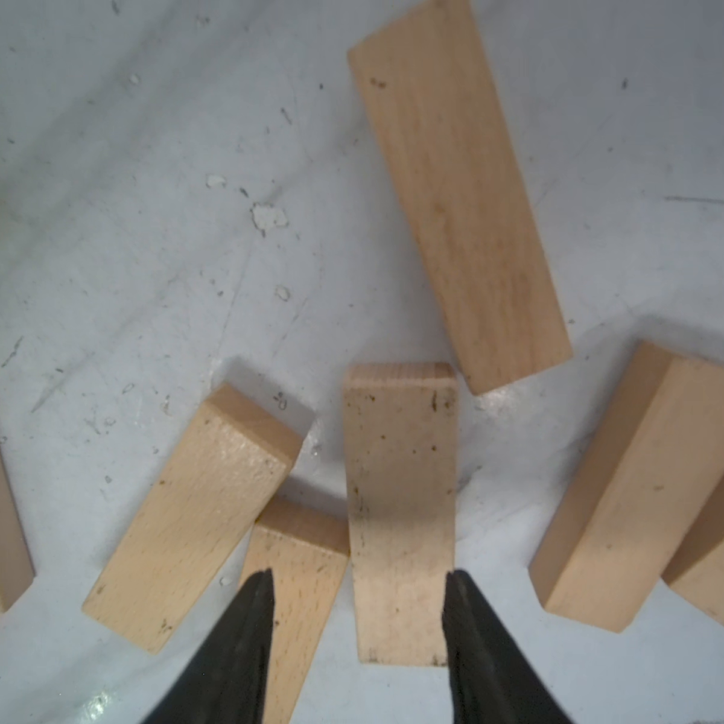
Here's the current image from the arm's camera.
[request] Lining up with the plain wooden block at <420, 69> — what's the left/right and up/down move for the gripper?
[reply] Correction is 11 millimetres right and 100 millimetres up.
[request] The wood block at <686, 405>: still ahead of the fingertips after they advance 30 millimetres in the direction they face?
[reply] no
[request] How far left or right should I steer the arm to line up with the wood block at <686, 405>?
[reply] For the wood block at <686, 405>: 75 millimetres right.
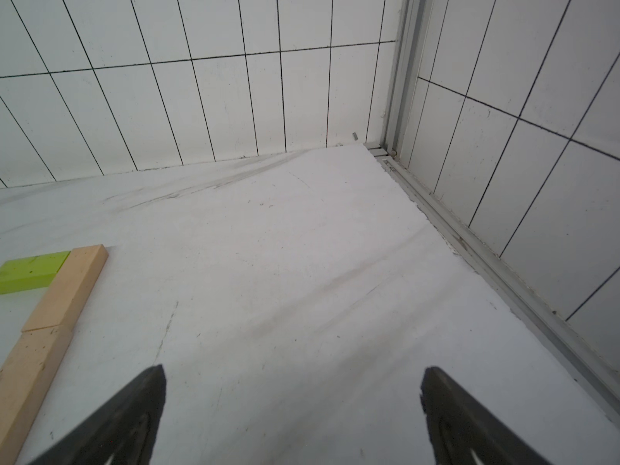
[request] The green block at <22, 273>: still ahead of the fingertips after they advance 200 millimetres in the direction they face?
[reply] no
[request] How far left or right should I steer the arm to line up with the green block at <22, 273>?
[reply] For the green block at <22, 273>: 249 millimetres left.
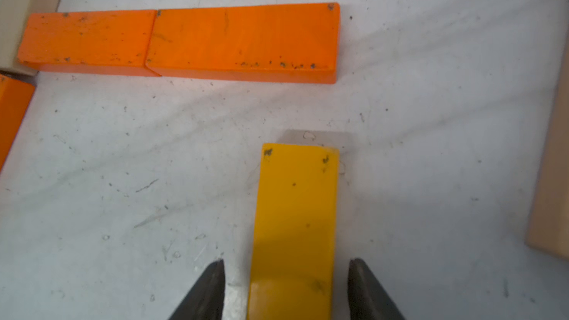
[request] The orange block at <262, 43>: still ahead of the fingertips after they advance 100 millimetres in the direction they face?
[reply] no
[request] How far left or right should I steer the arm to line up with the orange block at <262, 43>?
[reply] For the orange block at <262, 43>: 11 millimetres left.
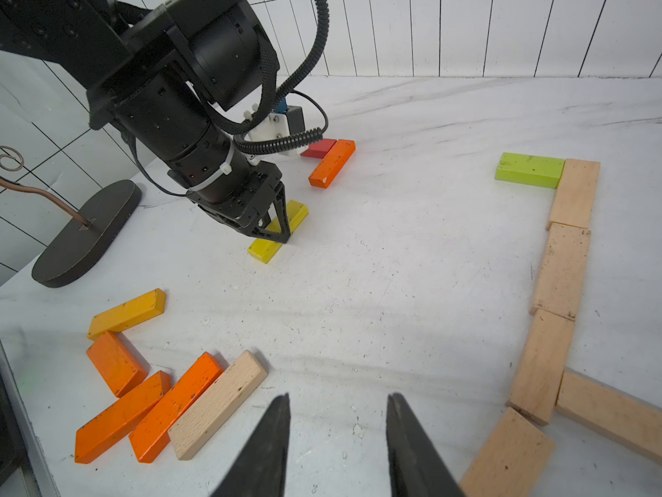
[request] The orange block at <148, 436>: still ahead of the fingertips after they advance 200 millimetres in the direction they face?
[reply] no
[request] How far left or right should I steer the arm to line up with the orange block at <148, 436>?
[reply] For the orange block at <148, 436>: 167 millimetres left.
